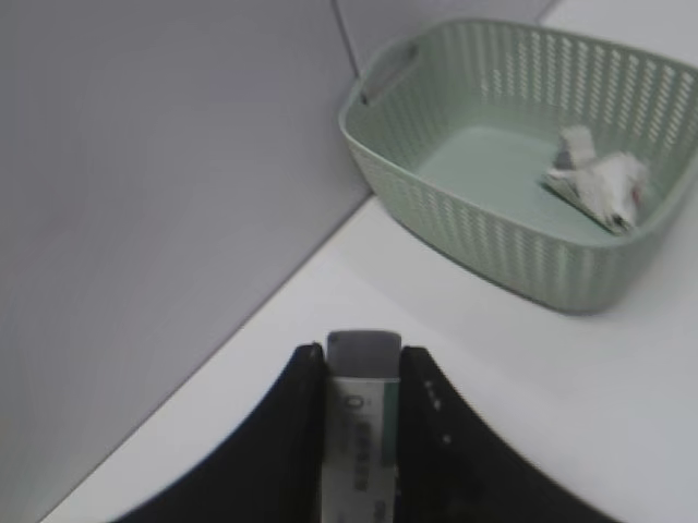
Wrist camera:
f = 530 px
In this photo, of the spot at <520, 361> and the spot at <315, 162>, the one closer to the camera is the spot at <520, 361>.
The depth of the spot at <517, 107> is 16.5 inches.
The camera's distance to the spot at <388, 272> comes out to 15.3 inches.
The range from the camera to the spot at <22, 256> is 10.4 inches.
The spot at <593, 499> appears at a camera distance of 10.7 inches.
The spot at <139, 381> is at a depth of 13.8 inches.
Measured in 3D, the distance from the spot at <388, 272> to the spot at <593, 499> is 7.3 inches.
